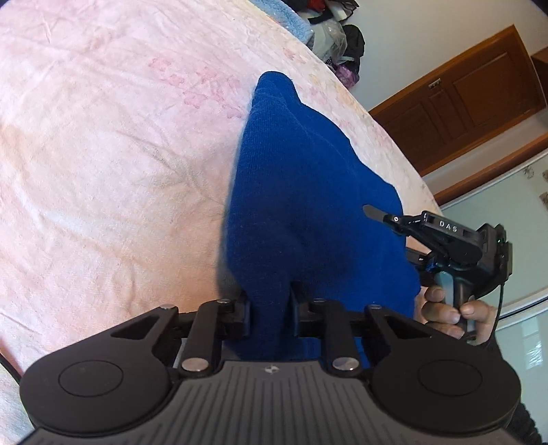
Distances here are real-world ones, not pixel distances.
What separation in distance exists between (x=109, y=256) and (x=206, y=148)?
0.109 meters

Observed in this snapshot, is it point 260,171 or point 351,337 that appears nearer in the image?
point 351,337

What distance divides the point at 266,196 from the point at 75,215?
0.410 ft

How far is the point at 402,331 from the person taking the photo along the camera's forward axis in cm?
7.7

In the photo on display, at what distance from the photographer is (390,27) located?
1412mm

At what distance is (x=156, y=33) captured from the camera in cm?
18.8

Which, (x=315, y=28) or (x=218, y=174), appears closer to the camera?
(x=218, y=174)

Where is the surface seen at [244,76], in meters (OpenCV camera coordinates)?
(-0.031, -0.173, 0.258)

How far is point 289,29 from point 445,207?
129.6cm

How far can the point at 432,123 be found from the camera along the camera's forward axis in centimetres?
189.8

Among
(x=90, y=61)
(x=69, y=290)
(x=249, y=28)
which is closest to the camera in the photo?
(x=69, y=290)

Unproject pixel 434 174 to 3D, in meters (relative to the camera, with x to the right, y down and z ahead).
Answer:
(1.706, -0.561, 2.261)

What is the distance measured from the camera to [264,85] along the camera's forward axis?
0.259 metres

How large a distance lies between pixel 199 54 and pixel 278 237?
0.212 m

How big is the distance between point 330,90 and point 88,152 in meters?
0.446

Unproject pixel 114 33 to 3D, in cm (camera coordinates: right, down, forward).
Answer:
(-14.7, -18.3, 15.3)

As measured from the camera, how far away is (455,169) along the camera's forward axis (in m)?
2.051

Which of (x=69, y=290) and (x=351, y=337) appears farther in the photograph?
(x=69, y=290)

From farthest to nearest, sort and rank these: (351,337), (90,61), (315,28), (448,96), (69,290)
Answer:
(448,96) > (315,28) > (90,61) > (69,290) > (351,337)

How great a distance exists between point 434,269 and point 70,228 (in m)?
0.338

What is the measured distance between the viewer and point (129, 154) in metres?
0.140

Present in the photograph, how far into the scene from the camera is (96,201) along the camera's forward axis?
0.117 m

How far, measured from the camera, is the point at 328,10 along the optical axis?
4.028 feet
